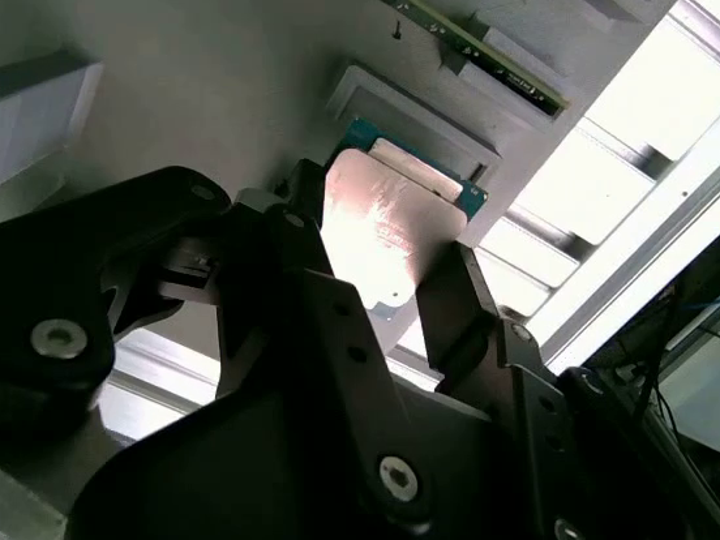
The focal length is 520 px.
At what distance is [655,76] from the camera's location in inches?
6.64

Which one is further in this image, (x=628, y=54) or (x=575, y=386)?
(x=628, y=54)

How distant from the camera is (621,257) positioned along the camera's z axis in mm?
204

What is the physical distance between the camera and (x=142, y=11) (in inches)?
5.93

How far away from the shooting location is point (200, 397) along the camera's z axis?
241 millimetres

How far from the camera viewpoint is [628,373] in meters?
1.264

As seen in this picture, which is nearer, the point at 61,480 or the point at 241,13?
the point at 61,480

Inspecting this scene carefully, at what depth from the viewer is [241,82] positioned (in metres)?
0.161

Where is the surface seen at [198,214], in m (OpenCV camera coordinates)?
(-0.034, -0.012, 0.107)

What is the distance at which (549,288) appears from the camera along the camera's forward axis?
8.40 inches

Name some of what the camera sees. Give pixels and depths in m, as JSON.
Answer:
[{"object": "cpu", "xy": [388, 211], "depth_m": 0.147}, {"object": "fixture", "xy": [188, 69], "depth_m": 0.159}]

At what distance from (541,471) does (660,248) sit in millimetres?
157

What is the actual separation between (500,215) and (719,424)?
4.527 ft

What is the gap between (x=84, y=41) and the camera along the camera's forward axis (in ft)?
0.507

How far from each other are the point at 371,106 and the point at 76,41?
94 mm

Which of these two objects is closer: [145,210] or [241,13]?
[145,210]

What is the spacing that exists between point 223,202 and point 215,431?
0.196ft

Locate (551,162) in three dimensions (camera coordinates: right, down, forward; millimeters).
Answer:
(67, -38, 183)
